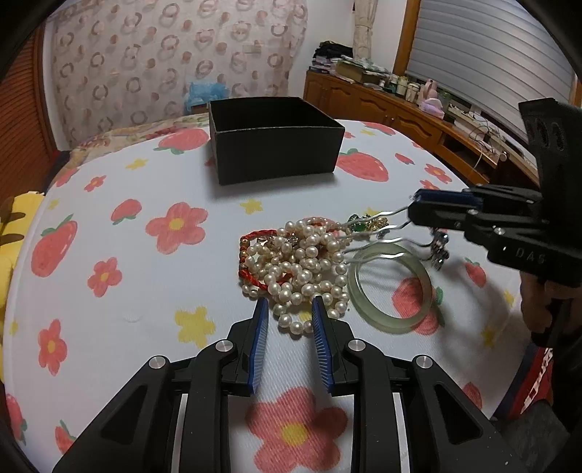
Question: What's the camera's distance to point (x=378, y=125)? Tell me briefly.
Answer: It's 0.410 m away.

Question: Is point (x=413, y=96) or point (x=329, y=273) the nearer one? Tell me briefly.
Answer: Going with point (x=329, y=273).

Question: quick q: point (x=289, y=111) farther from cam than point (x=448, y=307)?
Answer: Yes

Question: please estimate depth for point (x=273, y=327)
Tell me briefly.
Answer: It's about 0.126 m away.

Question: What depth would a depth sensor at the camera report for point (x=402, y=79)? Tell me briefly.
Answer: The depth is 1.252 m.

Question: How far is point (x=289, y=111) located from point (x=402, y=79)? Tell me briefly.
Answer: Straight line: 1.764 m.

